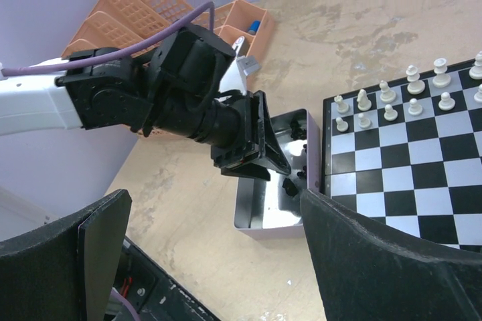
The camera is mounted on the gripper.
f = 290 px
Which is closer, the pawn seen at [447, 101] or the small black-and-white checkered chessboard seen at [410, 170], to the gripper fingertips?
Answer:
the small black-and-white checkered chessboard
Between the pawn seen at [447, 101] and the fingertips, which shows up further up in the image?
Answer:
the pawn seen at [447, 101]
